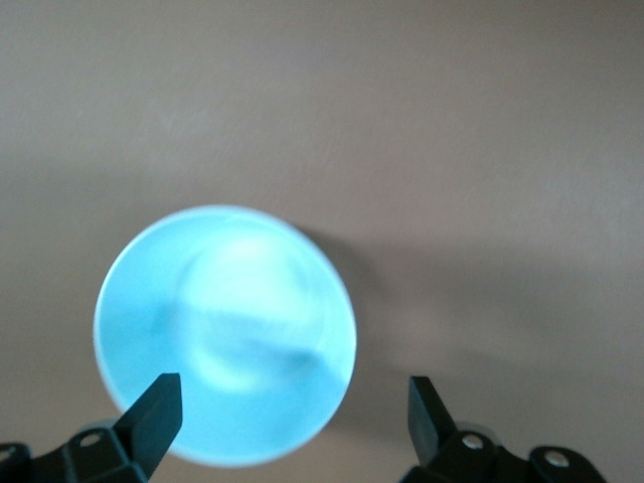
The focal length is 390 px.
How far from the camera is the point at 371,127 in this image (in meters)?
0.200

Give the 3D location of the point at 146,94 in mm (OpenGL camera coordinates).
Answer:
(-94, 79, -204)

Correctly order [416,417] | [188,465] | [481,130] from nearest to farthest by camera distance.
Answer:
[416,417]
[481,130]
[188,465]

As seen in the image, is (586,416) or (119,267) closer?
(119,267)

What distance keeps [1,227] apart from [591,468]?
0.284 meters

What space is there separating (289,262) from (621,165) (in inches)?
6.94

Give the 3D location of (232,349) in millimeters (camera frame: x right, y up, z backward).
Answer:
(-50, -59, -214)

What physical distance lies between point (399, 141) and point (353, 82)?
3.8 centimetres

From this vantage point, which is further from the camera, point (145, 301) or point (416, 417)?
point (145, 301)

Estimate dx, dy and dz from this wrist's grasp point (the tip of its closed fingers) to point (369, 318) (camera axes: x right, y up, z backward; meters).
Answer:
(0.035, 0.019, -0.049)

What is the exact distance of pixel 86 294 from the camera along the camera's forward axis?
220 millimetres

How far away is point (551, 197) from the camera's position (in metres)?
0.200

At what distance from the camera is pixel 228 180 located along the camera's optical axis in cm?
20.7

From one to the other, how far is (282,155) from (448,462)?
157 millimetres

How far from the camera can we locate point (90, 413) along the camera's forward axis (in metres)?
0.229

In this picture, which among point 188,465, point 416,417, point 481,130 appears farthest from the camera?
point 188,465

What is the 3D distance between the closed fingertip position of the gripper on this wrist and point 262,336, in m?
0.054

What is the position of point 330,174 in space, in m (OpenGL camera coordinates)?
(0.003, 0.036, -0.204)

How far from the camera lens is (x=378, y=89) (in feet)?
0.649

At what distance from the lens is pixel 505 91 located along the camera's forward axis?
195 millimetres

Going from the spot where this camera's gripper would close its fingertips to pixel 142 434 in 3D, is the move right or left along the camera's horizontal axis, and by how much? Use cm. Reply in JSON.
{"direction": "left", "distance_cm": 4.5}

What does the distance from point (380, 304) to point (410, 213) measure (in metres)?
0.051

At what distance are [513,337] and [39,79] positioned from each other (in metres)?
0.290

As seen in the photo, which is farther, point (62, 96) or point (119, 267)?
point (62, 96)

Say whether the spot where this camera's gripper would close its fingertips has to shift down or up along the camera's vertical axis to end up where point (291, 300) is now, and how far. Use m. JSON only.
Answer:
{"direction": "up", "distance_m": 0.029}

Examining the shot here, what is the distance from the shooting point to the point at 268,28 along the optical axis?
197 mm

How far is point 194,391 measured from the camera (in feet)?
0.678
